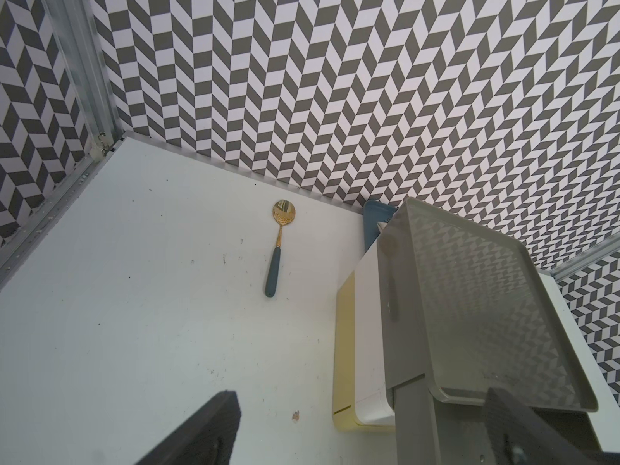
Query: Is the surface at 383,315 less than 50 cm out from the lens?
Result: Yes
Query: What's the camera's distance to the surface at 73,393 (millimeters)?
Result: Approximately 300 mm.
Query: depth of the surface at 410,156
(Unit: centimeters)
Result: The surface at 410,156 sits about 51.2 cm away.
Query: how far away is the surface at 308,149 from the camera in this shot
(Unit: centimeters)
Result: Roughly 52.4 cm.
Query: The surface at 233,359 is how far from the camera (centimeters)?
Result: It's roughly 35.1 cm from the lens.
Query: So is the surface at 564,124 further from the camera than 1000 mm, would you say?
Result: No
